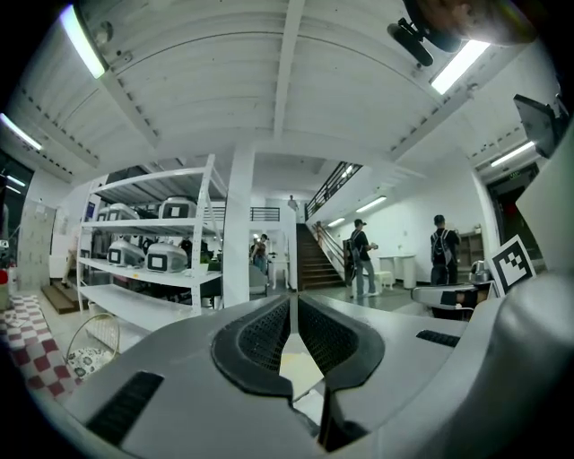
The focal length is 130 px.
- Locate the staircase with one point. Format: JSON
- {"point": [314, 261]}
